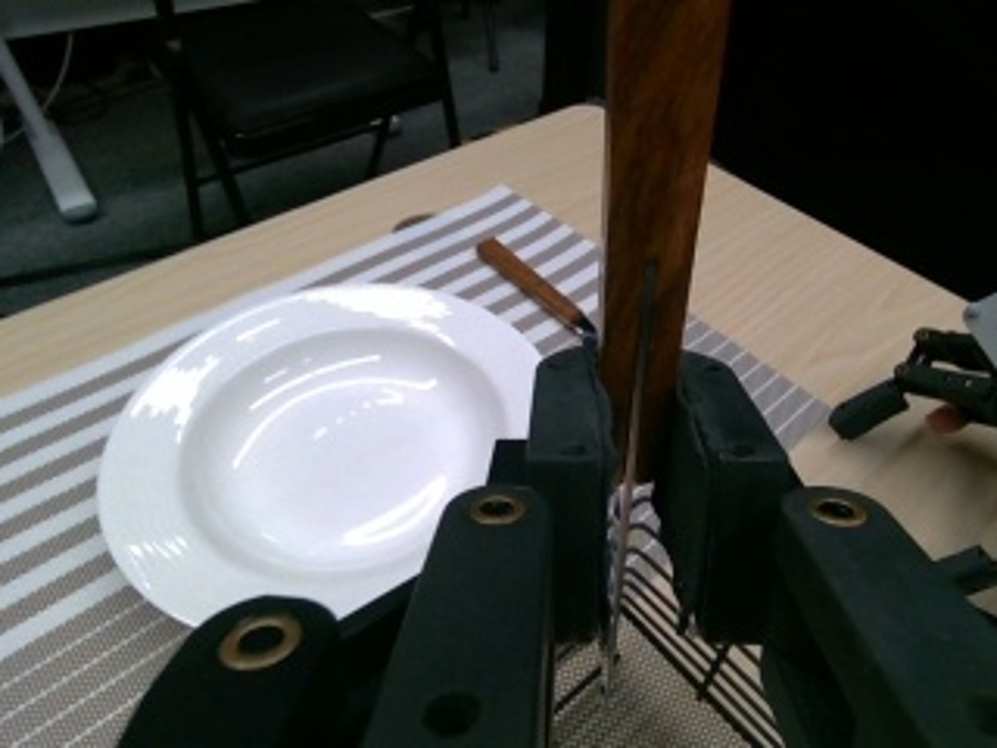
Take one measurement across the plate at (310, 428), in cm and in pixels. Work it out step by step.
Actual span ≈ 20.2 cm
Edge pixels: (172, 614), (427, 291)
Span in the image = sqrt((427 - 172)^2 + (614 - 291)^2) = 412 px
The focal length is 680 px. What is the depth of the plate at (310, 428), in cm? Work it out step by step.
Distance = focal length * actual span / span in the image = 680 * 20.2 / 412 = 33.3 cm
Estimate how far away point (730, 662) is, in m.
0.287
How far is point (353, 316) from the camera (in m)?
0.376
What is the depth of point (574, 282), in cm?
45.6
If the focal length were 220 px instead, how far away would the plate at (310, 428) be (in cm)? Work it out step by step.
Distance = focal length * actual span / span in the image = 220 * 20.2 / 412 = 10.8 cm
